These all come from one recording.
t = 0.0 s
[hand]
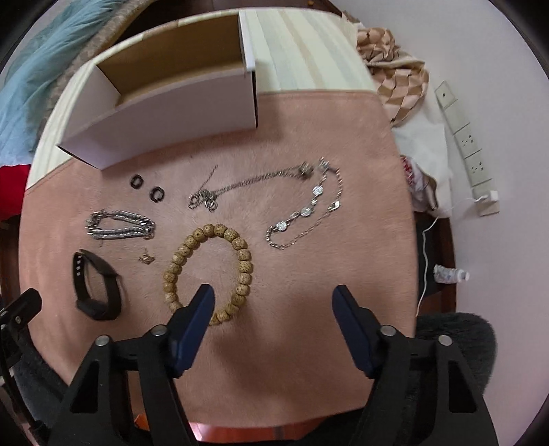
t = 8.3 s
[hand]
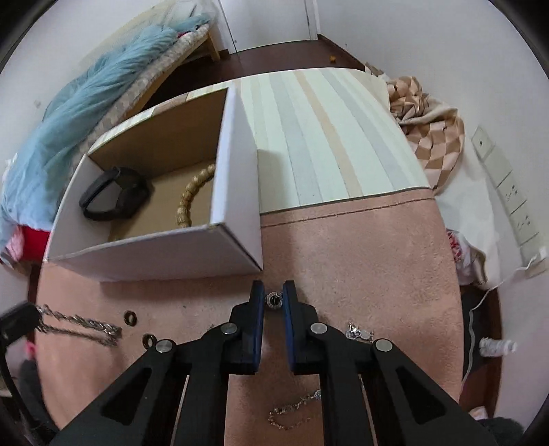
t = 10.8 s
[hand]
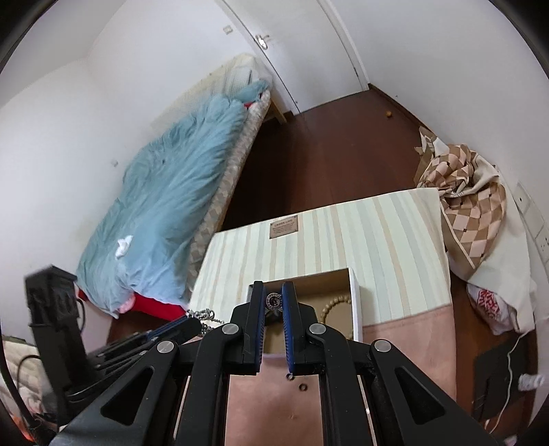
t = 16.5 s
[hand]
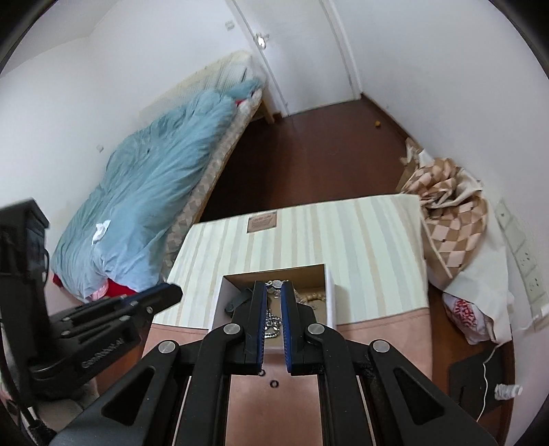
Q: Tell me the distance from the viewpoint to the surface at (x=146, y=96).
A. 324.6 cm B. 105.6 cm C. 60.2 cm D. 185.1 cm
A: D.
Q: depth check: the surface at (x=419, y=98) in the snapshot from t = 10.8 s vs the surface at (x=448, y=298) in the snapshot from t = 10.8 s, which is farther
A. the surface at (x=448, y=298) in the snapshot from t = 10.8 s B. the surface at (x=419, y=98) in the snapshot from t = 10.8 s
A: B.
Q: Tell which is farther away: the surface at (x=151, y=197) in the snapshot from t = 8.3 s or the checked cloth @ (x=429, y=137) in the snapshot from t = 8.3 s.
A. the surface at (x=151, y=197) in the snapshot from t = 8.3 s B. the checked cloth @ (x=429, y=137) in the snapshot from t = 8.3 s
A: B.
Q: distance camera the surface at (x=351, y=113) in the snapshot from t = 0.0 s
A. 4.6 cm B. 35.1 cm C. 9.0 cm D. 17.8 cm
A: D.
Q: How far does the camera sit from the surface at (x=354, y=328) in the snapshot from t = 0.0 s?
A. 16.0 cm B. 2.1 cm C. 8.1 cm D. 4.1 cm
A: C.
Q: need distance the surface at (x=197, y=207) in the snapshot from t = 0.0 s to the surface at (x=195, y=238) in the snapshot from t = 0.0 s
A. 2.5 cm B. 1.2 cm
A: A.
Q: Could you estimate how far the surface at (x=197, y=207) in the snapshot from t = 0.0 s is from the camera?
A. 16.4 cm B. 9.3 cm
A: A.
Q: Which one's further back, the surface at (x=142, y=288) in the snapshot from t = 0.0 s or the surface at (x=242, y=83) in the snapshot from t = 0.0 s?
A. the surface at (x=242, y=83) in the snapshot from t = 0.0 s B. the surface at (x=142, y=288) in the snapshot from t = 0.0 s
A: B.
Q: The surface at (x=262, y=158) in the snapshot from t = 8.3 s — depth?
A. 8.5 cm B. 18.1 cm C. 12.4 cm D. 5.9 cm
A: B.
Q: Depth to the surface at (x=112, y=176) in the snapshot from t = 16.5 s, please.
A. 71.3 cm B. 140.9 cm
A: B.
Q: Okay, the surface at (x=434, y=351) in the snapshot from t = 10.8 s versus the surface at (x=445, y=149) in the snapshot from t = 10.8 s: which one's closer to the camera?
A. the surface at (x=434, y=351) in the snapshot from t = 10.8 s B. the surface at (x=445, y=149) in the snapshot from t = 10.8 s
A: A.
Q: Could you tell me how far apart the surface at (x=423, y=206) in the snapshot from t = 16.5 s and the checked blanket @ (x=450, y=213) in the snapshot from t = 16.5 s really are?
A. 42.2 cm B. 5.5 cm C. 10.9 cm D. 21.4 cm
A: C.
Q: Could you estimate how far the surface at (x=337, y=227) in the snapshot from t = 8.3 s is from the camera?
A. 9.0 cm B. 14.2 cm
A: B.
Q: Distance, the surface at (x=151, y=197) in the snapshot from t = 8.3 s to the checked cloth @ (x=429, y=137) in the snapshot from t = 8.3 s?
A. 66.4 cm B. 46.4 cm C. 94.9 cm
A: A.
